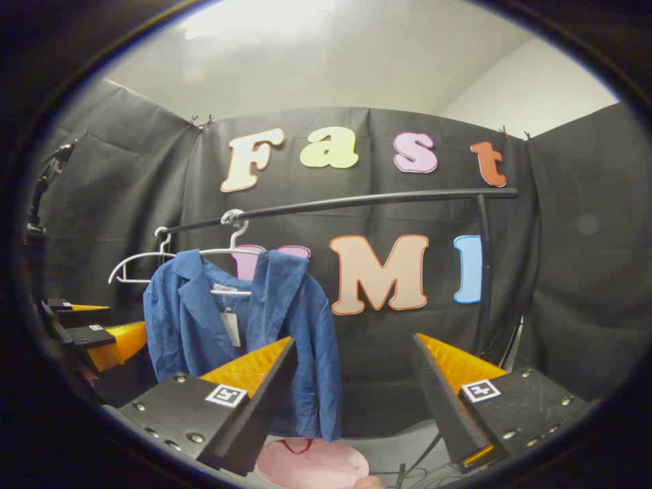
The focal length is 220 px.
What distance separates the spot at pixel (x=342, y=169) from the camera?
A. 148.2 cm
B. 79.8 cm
B
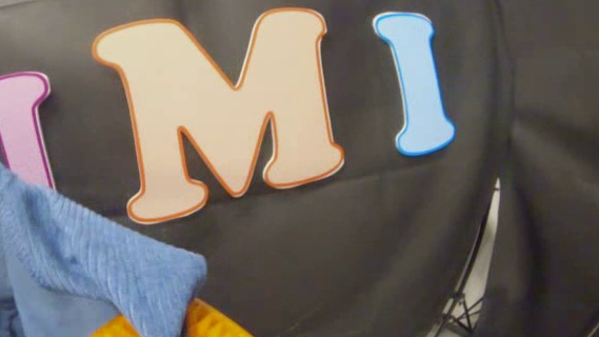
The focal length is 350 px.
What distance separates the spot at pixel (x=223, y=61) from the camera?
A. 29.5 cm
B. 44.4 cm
B
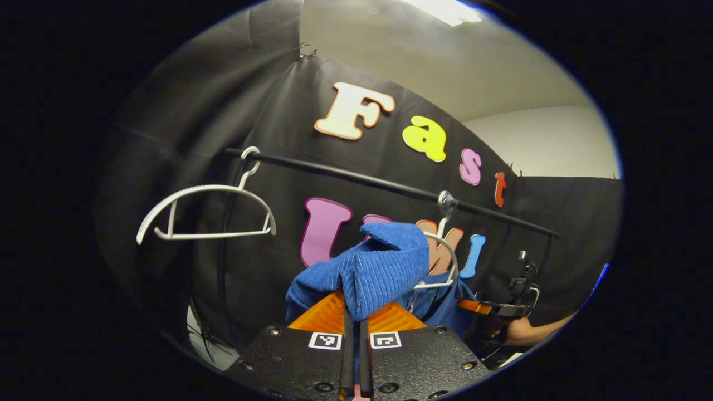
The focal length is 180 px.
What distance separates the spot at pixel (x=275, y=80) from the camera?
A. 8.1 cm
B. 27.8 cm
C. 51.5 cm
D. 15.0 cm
C
